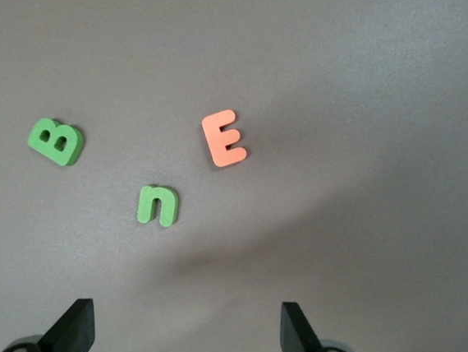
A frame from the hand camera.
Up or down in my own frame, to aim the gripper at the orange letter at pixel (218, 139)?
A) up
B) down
A
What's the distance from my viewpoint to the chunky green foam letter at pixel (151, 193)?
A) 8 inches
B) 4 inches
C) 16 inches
A
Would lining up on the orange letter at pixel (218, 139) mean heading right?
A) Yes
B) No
A
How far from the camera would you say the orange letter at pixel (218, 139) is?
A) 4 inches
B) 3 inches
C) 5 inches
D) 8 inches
D
